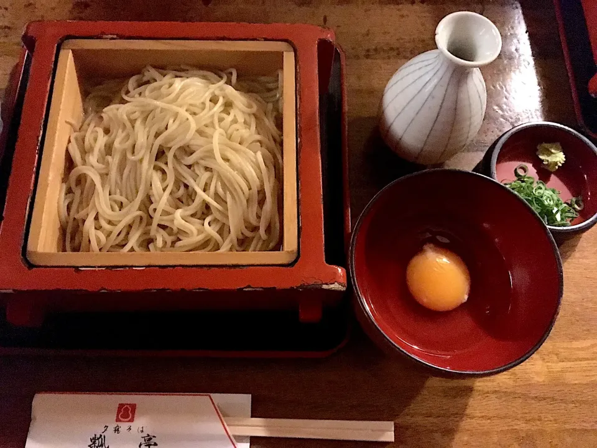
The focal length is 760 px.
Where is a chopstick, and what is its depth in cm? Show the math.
Position in the image: (311, 429)
Edge pixels: (226, 423), (392, 432)
Apparent size = √((392 − 226)² + (432 − 423)²) = 166 px
Physical size ≈ 9.8 cm
Distance = focal length × physical size ÷ apparent size = 760 × 9.8 ÷ 166 = 44.9 cm
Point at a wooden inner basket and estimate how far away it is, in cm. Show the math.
Position in the image: (127, 65)
Edge pixels: (38, 185), (293, 84)
Apparent size = √((293 − 38)² + (185 − 84)²) = 274 px
Physical size ≈ 16.7 cm
Distance = focal length × physical size ÷ apparent size = 760 × 16.7 ÷ 274 = 46.3 cm
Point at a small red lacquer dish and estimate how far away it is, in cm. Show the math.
Position in the image: (488, 259)
Edge pixels: (367, 206), (546, 337)
Apparent size = √((546 − 367)² + (337 − 206)²) = 222 px
Physical size ≈ 13.5 cm
Distance = focal length × physical size ÷ apparent size = 760 × 13.5 ÷ 222 = 46.2 cm
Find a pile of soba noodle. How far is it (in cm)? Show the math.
Position in the image: (176, 163)
Edge pixels: (60, 197), (280, 134)
Apparent size = √((280 − 60)² + (197 − 134)²) = 229 px
Physical size ≈ 14.2 cm
Distance = focal length × physical size ÷ apparent size = 760 × 14.2 ÷ 229 = 47.1 cm
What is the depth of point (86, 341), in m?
0.456
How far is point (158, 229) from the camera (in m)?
0.460
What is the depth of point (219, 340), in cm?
45.8
